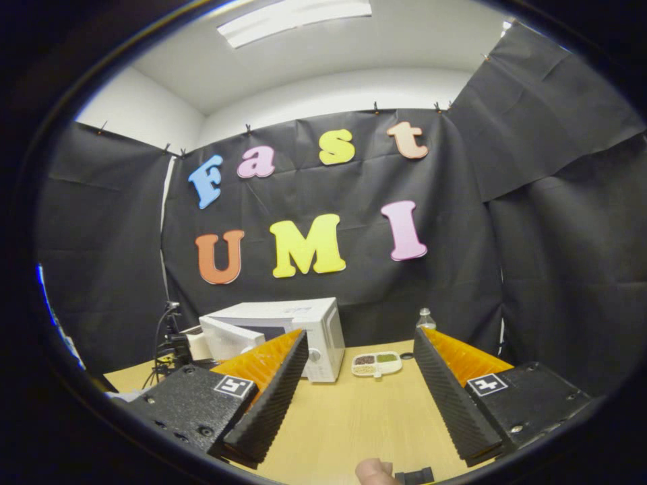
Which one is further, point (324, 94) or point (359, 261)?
point (324, 94)

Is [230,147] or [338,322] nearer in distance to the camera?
[338,322]

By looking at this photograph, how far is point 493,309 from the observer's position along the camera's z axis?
69.2 centimetres

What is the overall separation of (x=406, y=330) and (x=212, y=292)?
3.150 ft

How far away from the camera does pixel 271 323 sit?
0.561 metres

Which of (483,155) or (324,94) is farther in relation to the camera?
(324,94)

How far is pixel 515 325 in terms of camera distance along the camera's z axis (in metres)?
0.567

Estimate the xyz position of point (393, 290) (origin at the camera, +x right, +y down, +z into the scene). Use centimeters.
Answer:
(27.8, 21.9, 80.9)

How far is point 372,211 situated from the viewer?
87.3 cm

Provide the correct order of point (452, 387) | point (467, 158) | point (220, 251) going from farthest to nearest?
1. point (220, 251)
2. point (467, 158)
3. point (452, 387)

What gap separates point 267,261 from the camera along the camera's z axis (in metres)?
0.973

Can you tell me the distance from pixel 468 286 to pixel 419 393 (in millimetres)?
560

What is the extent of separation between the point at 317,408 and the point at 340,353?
11.06 inches

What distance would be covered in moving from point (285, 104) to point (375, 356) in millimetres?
1709

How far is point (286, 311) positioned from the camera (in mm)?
641

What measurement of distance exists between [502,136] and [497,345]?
107.5 centimetres

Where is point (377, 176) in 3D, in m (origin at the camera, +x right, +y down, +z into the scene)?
(0.226, -0.329, 0.877)

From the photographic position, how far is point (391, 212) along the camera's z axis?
0.844 meters

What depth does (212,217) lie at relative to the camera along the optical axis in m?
1.058

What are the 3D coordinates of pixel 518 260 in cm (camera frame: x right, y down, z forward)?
(73.3, 7.3, 56.9)

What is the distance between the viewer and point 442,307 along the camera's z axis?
2.481ft

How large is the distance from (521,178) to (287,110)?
4.569ft

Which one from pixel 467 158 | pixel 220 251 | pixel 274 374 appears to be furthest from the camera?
pixel 220 251
